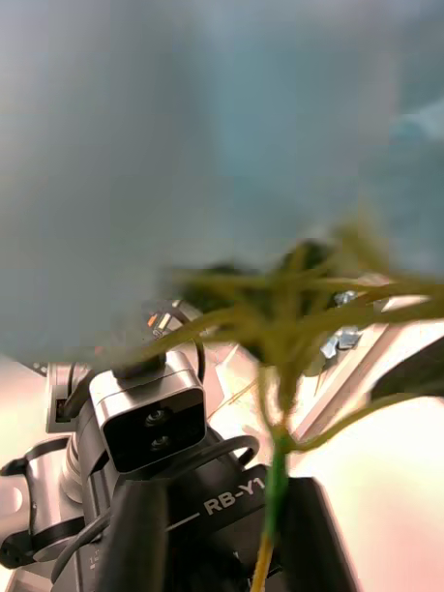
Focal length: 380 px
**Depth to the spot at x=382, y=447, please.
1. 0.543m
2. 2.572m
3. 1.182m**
1

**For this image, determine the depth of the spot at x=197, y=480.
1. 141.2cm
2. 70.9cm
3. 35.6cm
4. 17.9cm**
4

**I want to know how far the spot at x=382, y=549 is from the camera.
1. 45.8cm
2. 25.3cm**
1

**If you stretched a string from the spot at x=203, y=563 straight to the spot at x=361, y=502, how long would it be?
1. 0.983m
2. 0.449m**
2

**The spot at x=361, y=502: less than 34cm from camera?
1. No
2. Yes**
1

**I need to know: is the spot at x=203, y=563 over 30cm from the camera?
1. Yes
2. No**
2

